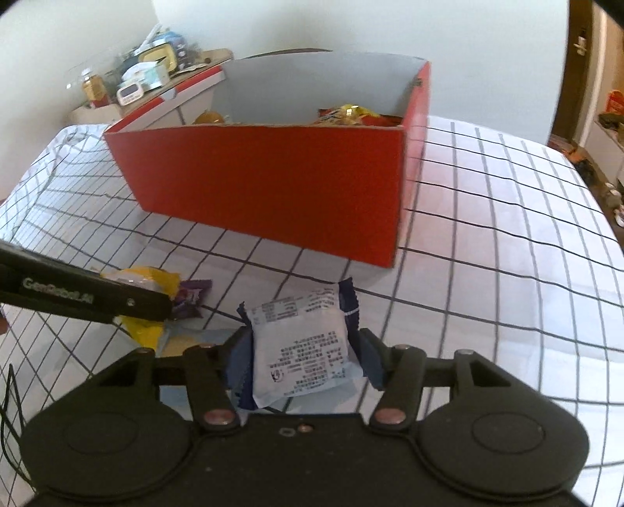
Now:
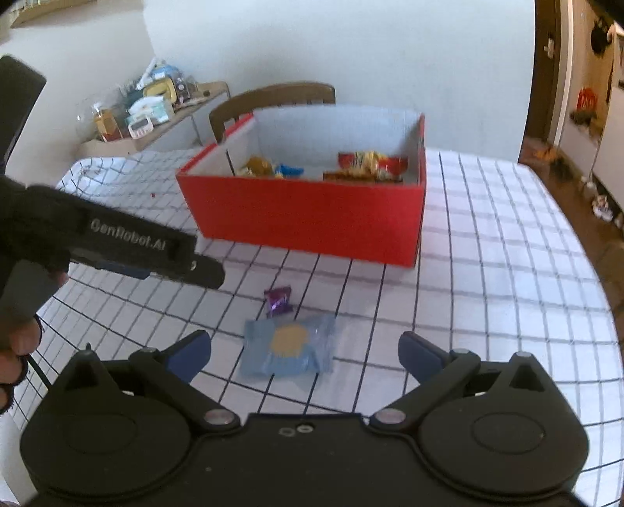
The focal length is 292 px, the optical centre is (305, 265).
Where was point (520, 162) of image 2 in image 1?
hidden
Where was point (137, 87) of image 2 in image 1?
[134, 53]
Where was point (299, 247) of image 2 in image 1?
[236, 226]
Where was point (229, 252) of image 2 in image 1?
[159, 230]
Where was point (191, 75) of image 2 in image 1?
[195, 43]
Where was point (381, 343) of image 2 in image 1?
hidden
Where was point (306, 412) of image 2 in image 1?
hidden
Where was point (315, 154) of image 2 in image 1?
[292, 113]
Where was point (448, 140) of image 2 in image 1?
[469, 123]
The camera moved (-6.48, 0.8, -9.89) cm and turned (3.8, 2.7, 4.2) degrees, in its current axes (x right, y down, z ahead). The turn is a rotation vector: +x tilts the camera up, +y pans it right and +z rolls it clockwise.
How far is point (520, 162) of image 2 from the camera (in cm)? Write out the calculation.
In image 1: hidden, so can't triangulate
Estimated depth ≈ 182.6 cm
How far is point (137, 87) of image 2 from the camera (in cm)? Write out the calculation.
In image 1: (134, 53)
Lens distortion: too large to triangulate
Estimated depth ≈ 84.7 cm
